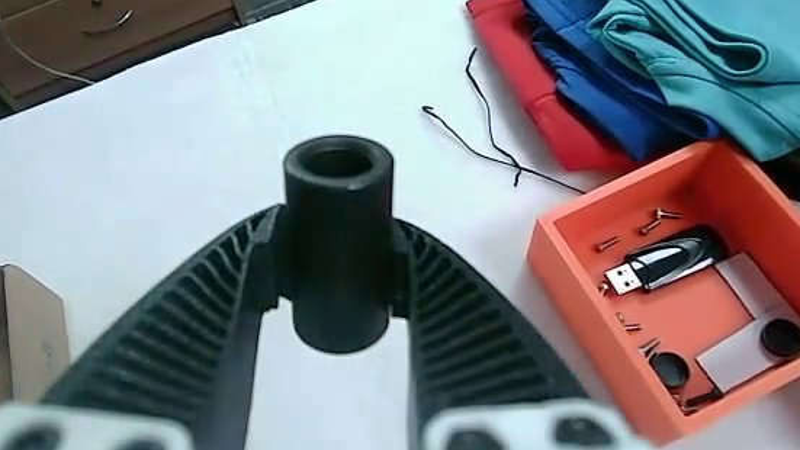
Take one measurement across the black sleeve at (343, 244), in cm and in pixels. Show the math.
Actual size ≈ 2.2 cm
Endpoints: (282, 244), (394, 244)
Apparent size = 394 − 282 = 112 px
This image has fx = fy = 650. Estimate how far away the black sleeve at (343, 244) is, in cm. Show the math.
Distance = focal length × actual size ÷ apparent size = 650 × 2.2 ÷ 112 = 12.8 cm
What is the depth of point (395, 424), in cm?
30.2
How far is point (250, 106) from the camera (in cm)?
40.8
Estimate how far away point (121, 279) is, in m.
0.359
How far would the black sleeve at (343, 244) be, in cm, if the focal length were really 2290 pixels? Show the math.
Distance = focal length × actual size ÷ apparent size = 2290 × 2.2 ÷ 112 = 45.0 cm
